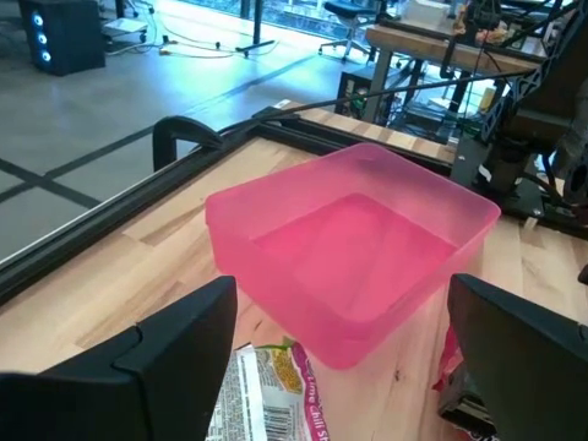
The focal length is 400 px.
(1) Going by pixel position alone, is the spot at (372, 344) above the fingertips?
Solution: No.
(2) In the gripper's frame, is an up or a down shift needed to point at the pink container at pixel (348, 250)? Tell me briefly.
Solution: Shift down.
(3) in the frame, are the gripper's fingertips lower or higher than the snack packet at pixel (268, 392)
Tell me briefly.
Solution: In the frame, the gripper's fingertips appear higher than the snack packet at pixel (268, 392).
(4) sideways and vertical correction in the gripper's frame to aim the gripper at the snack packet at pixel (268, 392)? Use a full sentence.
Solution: Move the gripper 3.7 cm to the left and 12.1 cm down.
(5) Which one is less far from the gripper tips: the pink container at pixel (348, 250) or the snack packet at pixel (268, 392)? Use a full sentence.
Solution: Comparing the pink container at pixel (348, 250) with the snack packet at pixel (268, 392), the fingertips are nearer to the snack packet.
